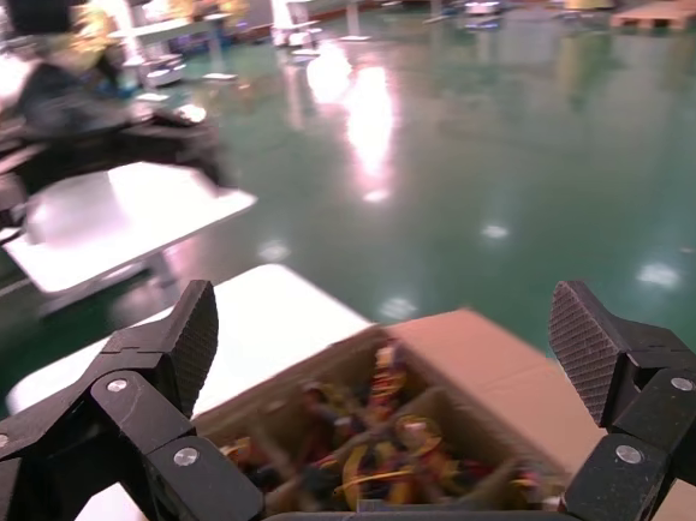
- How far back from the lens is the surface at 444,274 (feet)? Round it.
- 7 feet.
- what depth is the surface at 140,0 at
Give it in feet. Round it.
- 17 feet.
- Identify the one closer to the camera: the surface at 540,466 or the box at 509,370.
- The surface at 540,466.
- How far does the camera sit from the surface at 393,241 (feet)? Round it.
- 8 feet.
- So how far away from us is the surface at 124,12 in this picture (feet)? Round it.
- 16 feet.
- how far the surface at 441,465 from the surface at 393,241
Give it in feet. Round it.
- 7 feet.
